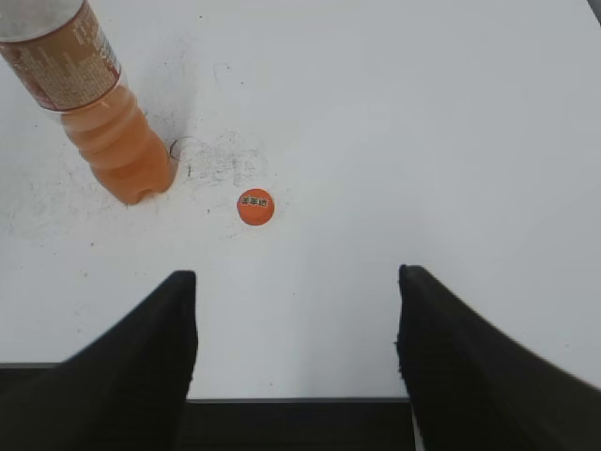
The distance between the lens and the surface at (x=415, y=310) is 102mm.
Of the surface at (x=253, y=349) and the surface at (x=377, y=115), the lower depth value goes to the surface at (x=253, y=349).
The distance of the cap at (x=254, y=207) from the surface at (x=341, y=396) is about 153mm.
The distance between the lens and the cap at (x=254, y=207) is 365mm.
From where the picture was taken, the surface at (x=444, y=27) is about 476mm away.
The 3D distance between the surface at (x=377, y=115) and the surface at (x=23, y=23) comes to 280mm.
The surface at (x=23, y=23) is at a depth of 247mm.
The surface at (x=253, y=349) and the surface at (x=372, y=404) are 86mm apart.
